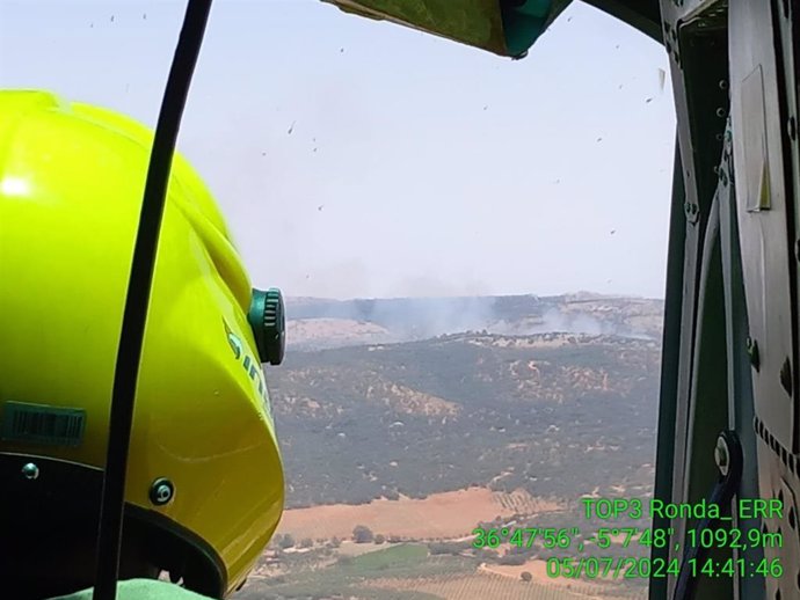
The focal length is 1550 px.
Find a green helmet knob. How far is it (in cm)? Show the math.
Pixel: (268, 324)
Edge pixels: (266, 291), (273, 364)
Apparent size = sqrt((273 - 266)^2 + (364 - 291)^2) = 73 px
Physical size ≈ 3.8 cm
Distance from the camera = focal length * physical size / apparent size = 1550 * 3.8 / 73 = 80.7 cm
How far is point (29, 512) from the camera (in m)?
0.695
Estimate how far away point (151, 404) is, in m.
0.713
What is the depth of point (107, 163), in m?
0.734
